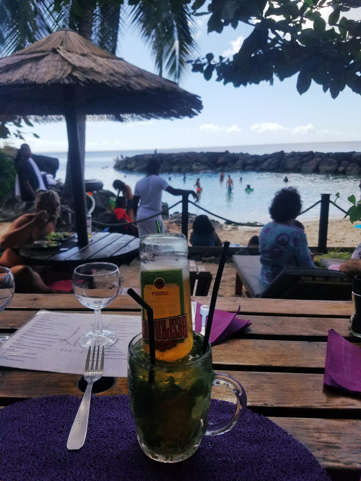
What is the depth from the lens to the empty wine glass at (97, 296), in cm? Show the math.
Edges: (95, 262), (104, 347)
Actual size parallel to the image plane ≈ 16.0 cm
Size in pixels = √((104 − 95)² + (347 − 262)²) = 85 px
Focal length ≈ 360 px
Depth = focal length × actual size ÷ size in pixels = 360 × 16.0 ÷ 85 = 67.8 cm
